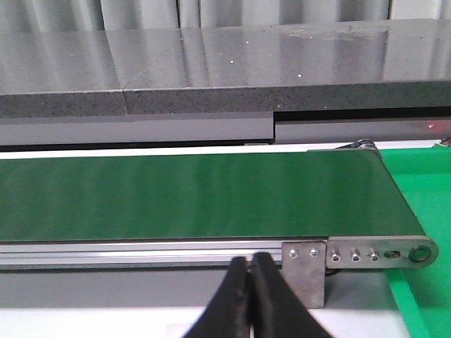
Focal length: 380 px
How far would my fingertips travel in a straight line to get to the green tray at (449, 300)? No need to be exact.
~27 centimetres
